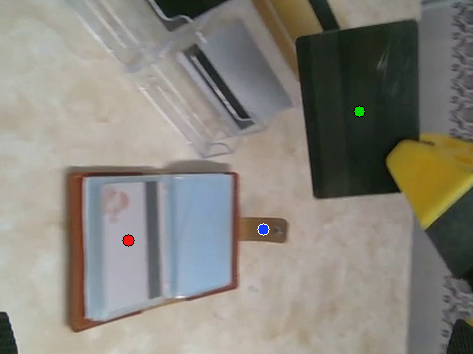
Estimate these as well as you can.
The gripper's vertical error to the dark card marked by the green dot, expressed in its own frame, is 0.7cm up.
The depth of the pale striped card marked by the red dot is 30.9cm.
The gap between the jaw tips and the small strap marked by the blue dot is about 29.6cm.
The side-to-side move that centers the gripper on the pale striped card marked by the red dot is 7.1cm to the left.
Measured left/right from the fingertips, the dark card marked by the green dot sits 6.2cm to the right.
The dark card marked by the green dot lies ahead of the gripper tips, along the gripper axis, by 13.6cm.
